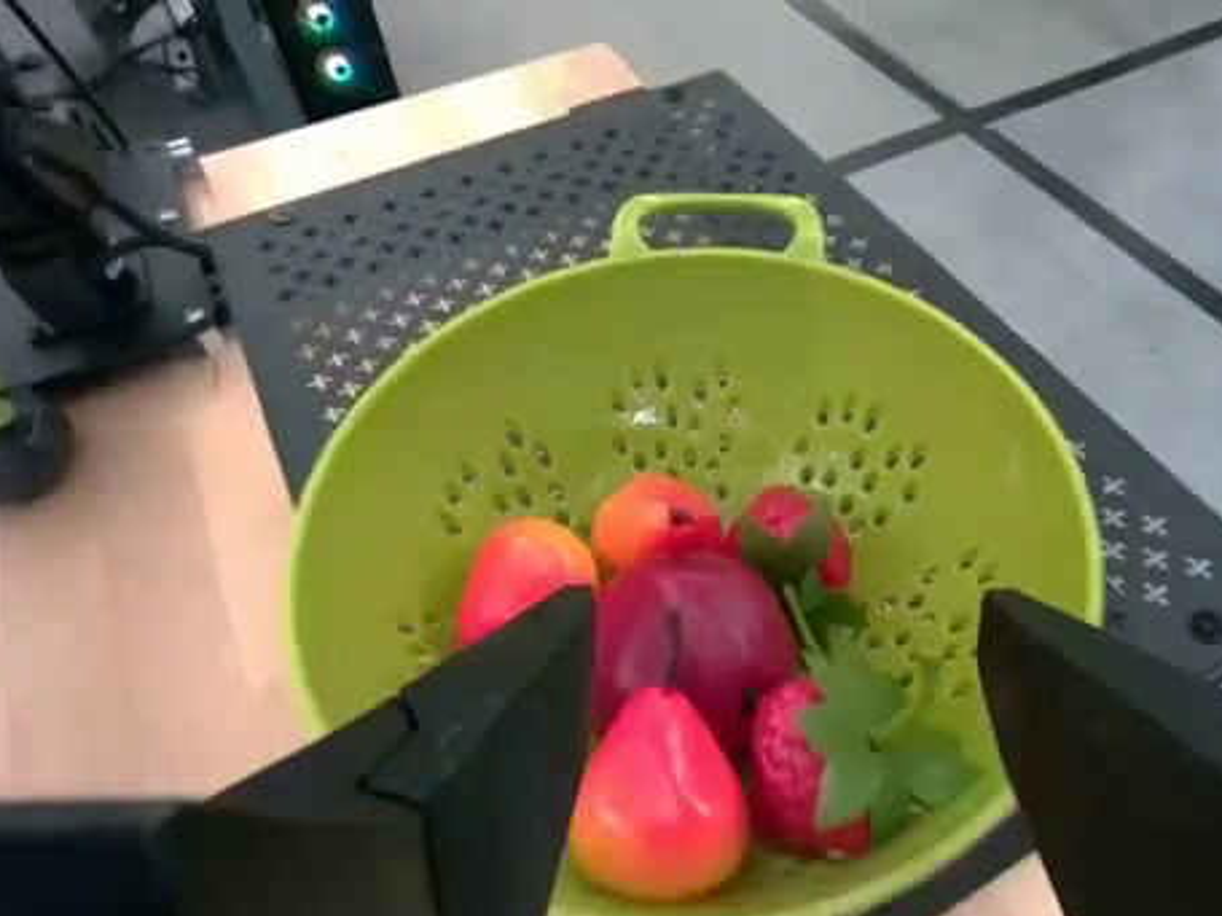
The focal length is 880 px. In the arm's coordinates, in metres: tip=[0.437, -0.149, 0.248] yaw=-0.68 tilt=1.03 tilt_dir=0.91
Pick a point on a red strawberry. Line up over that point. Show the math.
Red strawberry: pixel (788, 764)
Spot straight below the gripper: (787, 778)
Error right in the image ≈ 0.000 m
Error up in the image ≈ 0.003 m
Image right, in the arm's axes = (cos(yaw), sin(yaw)) = (cos(-0.68), sin(-0.68)) = (0.778, -0.629)
Image up, in the arm's axes = (-sin(yaw), cos(yaw)) = (0.629, 0.778)
Move = error right × image right + error up × image up = 0.000 × (0.778, -0.629) + 0.003 × (0.629, 0.778) = (0.002, 0.002) m
New position = tip + move = (0.437, -0.149) + (0.002, 0.002) = (0.439, -0.147) m
Length of the move = √(0.002² + 0.002²) = 0.003 m
Lined up before moving (within 0.02 m)? 0.003 < 0.02, so yes
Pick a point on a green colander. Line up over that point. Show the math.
Green colander: pixel (734, 366)
Spot straight below the gripper: (787, 778)
Error right in the image ≈ -0.008 m
Error up in the image ≈ 0.112 m
Image right, in the arm's axes = (cos(yaw), sin(yaw)) = (cos(-0.68), sin(-0.68)) = (0.778, -0.629)
Image up, in the arm's axes = (-sin(yaw), cos(yaw)) = (0.629, 0.778)
Move = error right × image right + error up × image up = -0.008 × (0.778, -0.629) + 0.112 × (0.629, 0.778) = (0.064, 0.092) m
New position = tip + move = (0.437, -0.149) + (0.064, 0.092) = (0.501, -0.057) m
Length of the move = √(0.064² + 0.092²) = 0.112 m
Lined up before moving (within 0.02 m)? 0.112 ≥ 0.02, so no
